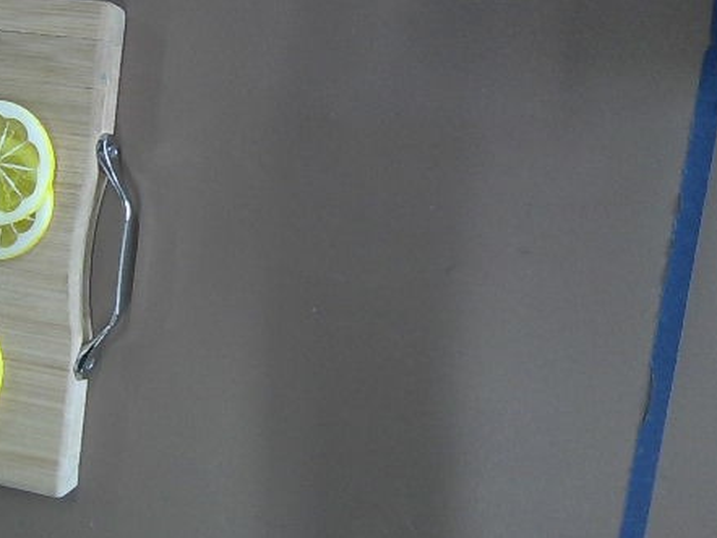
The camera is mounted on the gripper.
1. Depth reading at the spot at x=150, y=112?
Roughly 14 inches.
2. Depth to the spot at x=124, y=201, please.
14 inches or so.
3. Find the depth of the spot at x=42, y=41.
Approximately 13 inches.
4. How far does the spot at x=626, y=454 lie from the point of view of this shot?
About 13 inches.
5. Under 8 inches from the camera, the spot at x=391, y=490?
no
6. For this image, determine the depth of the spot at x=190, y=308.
The depth is 14 inches.
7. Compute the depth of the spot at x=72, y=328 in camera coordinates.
Maybe 14 inches.
